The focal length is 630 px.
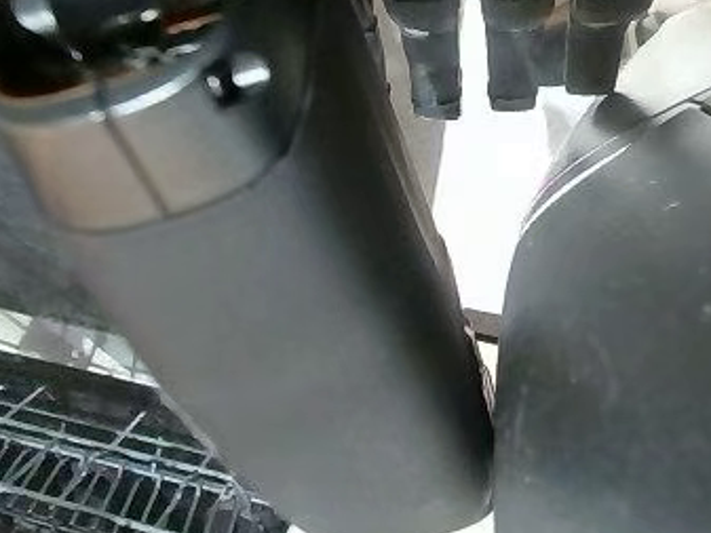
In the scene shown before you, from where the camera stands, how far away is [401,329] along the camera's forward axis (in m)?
0.064

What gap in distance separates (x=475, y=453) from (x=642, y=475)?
1.15 inches

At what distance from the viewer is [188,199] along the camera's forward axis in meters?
0.051

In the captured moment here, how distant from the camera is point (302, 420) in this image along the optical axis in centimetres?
6.8

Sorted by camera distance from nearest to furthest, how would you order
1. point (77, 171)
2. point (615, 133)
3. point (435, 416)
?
point (77, 171)
point (435, 416)
point (615, 133)

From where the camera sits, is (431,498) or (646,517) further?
(431,498)

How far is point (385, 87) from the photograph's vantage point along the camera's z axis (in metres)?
0.063

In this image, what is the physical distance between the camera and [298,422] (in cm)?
6.8

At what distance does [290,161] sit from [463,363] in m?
0.035

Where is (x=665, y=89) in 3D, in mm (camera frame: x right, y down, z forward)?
(62, -36, 119)

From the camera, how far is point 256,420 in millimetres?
68

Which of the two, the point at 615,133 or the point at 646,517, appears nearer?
the point at 646,517

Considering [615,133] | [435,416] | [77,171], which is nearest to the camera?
[77,171]

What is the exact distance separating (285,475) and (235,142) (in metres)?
0.041

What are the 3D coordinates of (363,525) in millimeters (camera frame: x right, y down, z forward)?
(2, 33, 83)

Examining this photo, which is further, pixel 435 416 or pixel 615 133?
pixel 615 133

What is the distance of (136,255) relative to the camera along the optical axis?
0.054 m

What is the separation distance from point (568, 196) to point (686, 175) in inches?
0.74

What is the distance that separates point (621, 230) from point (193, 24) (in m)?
0.053

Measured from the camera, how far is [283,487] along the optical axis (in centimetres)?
7.6

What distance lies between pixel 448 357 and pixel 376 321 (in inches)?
0.50

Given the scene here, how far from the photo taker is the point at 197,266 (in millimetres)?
55

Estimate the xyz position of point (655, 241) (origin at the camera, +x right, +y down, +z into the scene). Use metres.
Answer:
(0.034, -0.003, 0.069)
